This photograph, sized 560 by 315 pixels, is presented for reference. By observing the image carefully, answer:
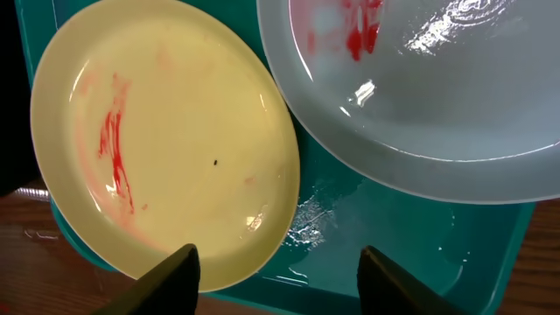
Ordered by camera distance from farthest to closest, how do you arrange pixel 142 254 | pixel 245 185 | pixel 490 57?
pixel 142 254, pixel 245 185, pixel 490 57

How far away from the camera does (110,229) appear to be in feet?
0.706

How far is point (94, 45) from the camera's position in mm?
177

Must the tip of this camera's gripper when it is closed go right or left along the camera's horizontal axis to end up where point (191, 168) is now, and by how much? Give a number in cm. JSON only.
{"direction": "left", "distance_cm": 5.7}

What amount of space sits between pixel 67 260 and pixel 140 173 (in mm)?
129

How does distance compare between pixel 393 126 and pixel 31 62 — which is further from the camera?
pixel 31 62

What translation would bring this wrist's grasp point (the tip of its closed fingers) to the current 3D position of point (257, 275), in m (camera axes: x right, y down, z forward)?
(-0.014, 0.049, 0.105)

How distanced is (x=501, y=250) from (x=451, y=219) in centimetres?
2.6

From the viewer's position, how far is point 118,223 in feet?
0.708

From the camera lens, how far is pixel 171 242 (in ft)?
0.687

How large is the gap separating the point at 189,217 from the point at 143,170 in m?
0.046

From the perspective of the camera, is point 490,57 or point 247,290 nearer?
point 490,57

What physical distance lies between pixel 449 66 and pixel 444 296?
134 millimetres

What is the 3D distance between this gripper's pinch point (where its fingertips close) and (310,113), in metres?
0.080

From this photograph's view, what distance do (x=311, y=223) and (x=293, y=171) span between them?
4.1cm

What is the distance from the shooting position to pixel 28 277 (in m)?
0.267

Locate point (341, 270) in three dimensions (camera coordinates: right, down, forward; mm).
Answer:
(42, 74, 184)

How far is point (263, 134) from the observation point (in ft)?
0.556

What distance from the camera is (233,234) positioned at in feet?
0.635

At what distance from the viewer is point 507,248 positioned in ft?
0.457

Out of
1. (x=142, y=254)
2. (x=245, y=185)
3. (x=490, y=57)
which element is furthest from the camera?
(x=142, y=254)

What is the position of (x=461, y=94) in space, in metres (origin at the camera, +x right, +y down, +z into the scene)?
(0.091, -0.031, 0.139)

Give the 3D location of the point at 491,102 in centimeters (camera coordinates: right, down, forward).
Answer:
(10.4, -2.6, 13.7)

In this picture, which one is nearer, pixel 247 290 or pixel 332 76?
pixel 332 76

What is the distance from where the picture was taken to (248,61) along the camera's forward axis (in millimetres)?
155

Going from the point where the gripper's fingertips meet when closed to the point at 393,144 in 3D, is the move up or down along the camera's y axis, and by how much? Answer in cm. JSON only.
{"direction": "up", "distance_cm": 4.1}

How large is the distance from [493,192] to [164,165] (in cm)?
18.8
